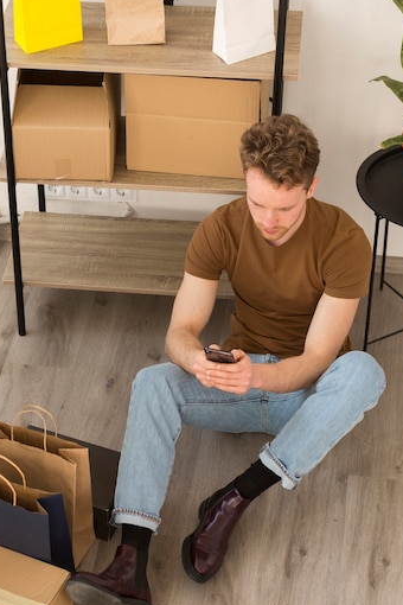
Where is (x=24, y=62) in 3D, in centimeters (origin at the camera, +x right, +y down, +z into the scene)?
(-44, -59, 266)

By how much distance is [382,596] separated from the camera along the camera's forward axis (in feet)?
8.13

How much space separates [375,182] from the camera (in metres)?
2.89

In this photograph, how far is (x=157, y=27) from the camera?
267cm

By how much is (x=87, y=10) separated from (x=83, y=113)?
0.99 feet

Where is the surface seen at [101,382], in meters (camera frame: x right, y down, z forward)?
(-0.28, 0.23, 3.02)

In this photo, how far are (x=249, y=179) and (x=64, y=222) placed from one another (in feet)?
3.69

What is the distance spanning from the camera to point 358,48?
301cm

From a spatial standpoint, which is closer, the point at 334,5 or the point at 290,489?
the point at 290,489

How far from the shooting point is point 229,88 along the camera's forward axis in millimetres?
2712

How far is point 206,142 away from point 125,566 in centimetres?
111

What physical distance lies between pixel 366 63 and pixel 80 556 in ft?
5.14

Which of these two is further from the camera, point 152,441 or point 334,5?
point 334,5

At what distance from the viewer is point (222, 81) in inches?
106

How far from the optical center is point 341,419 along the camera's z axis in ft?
7.93

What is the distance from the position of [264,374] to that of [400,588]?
596 mm

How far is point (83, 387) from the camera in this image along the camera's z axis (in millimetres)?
3003

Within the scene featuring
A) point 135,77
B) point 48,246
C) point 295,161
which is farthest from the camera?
point 48,246

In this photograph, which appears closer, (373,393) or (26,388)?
(373,393)

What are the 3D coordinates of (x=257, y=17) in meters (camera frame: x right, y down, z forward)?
(0.14, -0.69, 2.61)

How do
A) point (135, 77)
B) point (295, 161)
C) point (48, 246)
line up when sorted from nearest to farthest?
1. point (295, 161)
2. point (135, 77)
3. point (48, 246)

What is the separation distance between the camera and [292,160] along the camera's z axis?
7.47ft

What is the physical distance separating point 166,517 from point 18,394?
1.96ft
